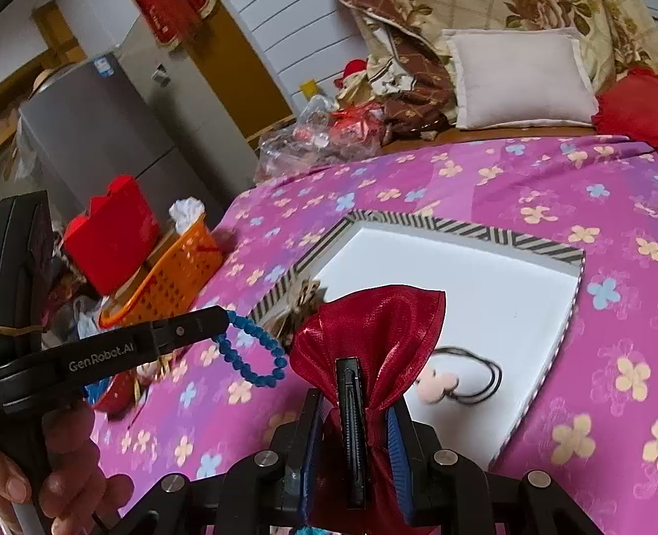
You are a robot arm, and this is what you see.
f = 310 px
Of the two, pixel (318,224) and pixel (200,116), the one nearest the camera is pixel (318,224).
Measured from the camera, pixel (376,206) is 53 centimeters away.
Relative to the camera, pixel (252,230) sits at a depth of 71 centimeters.
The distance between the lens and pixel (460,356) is 24 centimeters.
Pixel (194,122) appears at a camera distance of 152 centimeters.
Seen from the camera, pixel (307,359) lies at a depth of 12 centimeters.
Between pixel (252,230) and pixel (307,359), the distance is 63 centimeters.
